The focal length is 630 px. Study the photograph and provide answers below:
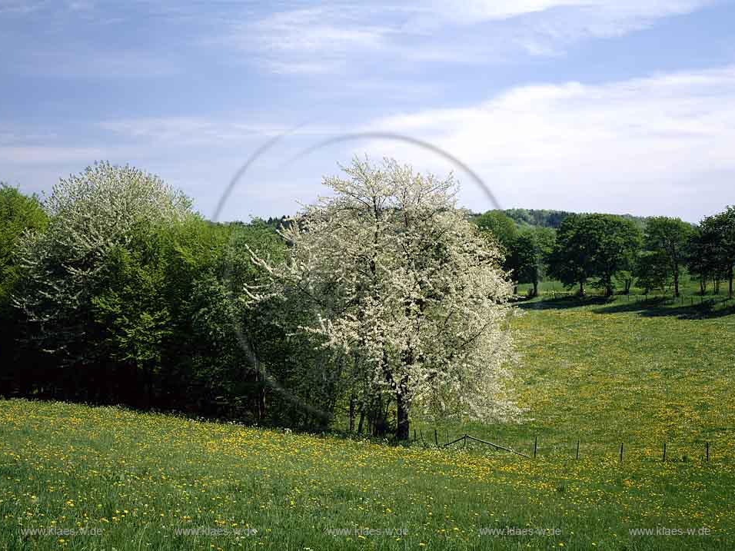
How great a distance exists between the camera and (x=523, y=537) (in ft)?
44.1

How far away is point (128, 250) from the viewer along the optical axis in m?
44.9

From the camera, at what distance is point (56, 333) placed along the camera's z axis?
45.2 metres

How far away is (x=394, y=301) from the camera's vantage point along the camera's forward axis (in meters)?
31.9

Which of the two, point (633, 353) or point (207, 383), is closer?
point (207, 383)

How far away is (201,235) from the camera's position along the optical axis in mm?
43245

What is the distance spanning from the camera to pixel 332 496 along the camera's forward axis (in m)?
16.3

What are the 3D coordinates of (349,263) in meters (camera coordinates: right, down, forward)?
(-0.94, -0.64, 32.63)

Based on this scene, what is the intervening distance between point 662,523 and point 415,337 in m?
15.5

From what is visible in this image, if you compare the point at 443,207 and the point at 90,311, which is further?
the point at 90,311

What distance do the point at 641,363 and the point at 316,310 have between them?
42185 millimetres

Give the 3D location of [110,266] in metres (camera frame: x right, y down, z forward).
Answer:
(-18.26, -0.66, 44.56)

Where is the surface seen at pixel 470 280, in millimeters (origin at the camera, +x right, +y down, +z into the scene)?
(5473, 285, 33098)

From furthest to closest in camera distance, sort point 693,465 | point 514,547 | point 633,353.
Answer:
point 633,353, point 693,465, point 514,547

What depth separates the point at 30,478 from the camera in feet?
47.2

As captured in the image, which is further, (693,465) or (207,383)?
(207,383)

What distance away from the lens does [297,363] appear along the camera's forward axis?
35.2m

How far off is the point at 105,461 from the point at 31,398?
32.4m

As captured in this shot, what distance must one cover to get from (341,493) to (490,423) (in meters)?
20.8

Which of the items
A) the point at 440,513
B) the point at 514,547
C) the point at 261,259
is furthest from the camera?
the point at 261,259

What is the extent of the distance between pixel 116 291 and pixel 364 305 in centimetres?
2042

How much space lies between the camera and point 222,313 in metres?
39.0

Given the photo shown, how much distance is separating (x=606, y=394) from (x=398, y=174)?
30161 mm
